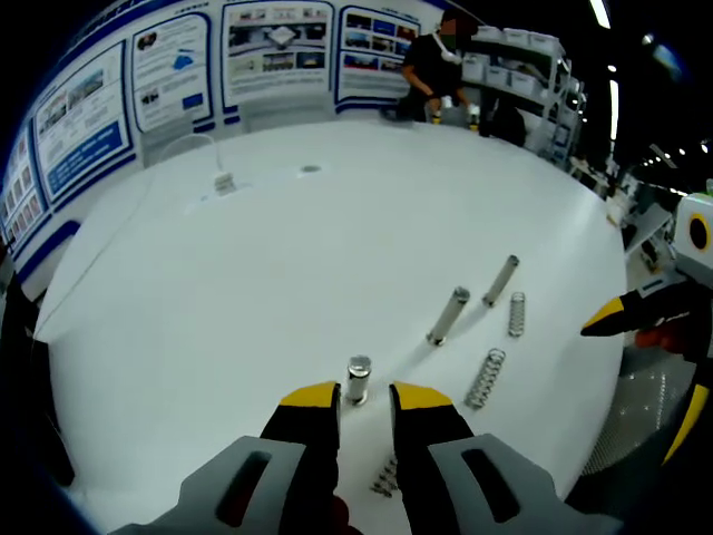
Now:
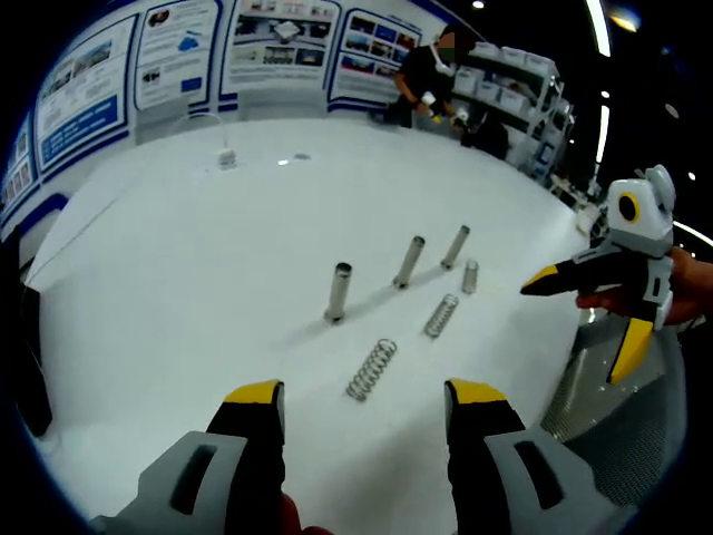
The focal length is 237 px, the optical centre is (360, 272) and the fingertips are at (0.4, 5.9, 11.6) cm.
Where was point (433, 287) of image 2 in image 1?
[475, 334]
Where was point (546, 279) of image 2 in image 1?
[610, 317]
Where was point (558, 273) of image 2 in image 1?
[623, 310]
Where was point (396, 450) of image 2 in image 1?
out of view
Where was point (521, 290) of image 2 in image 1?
[582, 331]
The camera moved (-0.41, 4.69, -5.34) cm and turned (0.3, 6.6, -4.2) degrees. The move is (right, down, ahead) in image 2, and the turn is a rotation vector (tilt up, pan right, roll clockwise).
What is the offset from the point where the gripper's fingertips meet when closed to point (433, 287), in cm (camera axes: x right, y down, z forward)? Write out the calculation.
In image 1: (475, 334)
Lens distortion: too large to triangulate
Depth by eye ≈ 25.0 cm
Right of the camera ≈ 8.0 cm
Down from the camera ≈ 1.6 cm
Offset = (right, down, depth) - fingertips = (8.0, 1.6, 25.0) - (0.4, 5.9, 11.6) = (7.6, -4.3, 13.4) cm
If I closed now, would that point be between the fingertips? no
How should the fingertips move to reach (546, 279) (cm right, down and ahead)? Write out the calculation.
In image 1: (610, 317)
Lens distortion: too large to triangulate
Depth by eye ≈ 18.8 cm
Right of the camera ≈ 19.1 cm
Down from the camera ≈ 0.7 cm
Offset = (right, down, depth) - fingertips = (19.1, 0.7, 18.8) - (0.4, 5.9, 11.6) = (18.7, -5.2, 7.2) cm
If I closed now, would that point be between the fingertips? no
